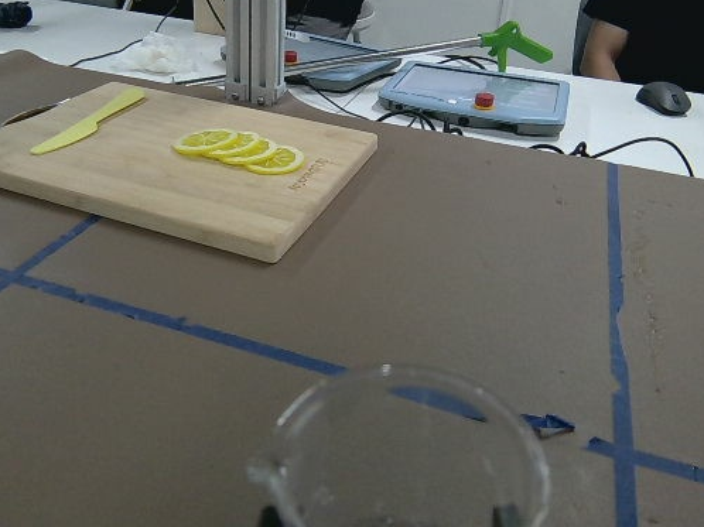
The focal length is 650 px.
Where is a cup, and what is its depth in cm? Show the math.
Position in the image: (389, 445)
Edge pixels: (263, 445), (539, 445)
Apparent size = 539 - 263 = 276 px
Real size ≈ 14.4 cm
Depth = focal length * real size / apparent size = 650 * 14.4 / 276 = 33.9 cm
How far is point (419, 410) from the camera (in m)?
0.363
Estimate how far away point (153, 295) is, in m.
0.440
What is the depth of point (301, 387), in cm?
37.3
